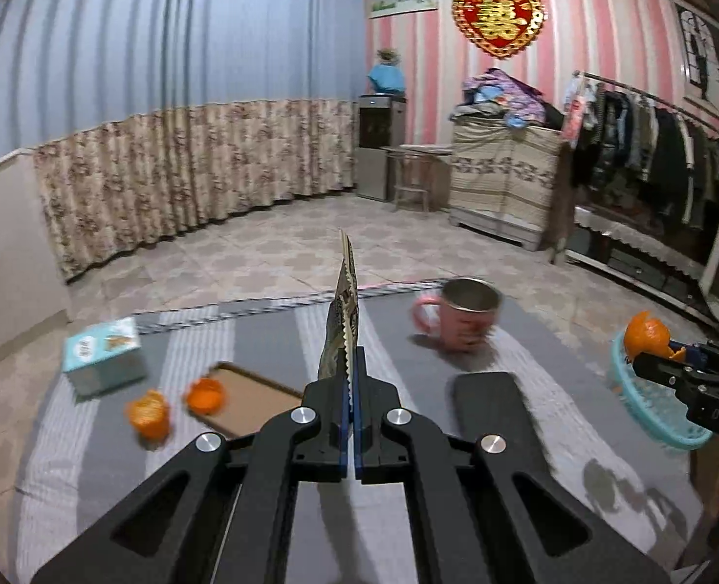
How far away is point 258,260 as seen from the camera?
63.72 inches

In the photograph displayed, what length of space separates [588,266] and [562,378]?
202.6 cm

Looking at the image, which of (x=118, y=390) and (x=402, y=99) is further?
(x=402, y=99)

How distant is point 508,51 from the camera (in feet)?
5.318

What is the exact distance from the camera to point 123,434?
20.8 centimetres

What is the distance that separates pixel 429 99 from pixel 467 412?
2821mm

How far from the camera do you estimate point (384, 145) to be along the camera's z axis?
2.530m

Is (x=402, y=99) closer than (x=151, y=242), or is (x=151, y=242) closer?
(x=151, y=242)

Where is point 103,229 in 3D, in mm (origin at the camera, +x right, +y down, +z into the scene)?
(-1714, -404, 1449)

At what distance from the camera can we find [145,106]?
1.320 metres

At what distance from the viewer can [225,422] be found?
0.807ft

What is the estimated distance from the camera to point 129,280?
1.392 meters

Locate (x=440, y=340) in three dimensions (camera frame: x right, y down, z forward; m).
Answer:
(0.099, 0.059, 0.356)

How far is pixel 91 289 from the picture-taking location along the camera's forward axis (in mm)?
1284

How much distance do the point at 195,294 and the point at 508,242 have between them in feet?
6.677

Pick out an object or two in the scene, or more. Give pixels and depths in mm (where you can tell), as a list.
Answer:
- wrapper [343, 324]: 126 mm
- black phone [497, 412]: 250 mm
- peel [648, 336]
- pink mug [463, 322]: 313 mm
- brown tray [252, 402]: 270 mm
- blue box [103, 353]: 240 mm

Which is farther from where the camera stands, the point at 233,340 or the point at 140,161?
the point at 140,161

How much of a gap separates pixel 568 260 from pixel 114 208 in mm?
3172
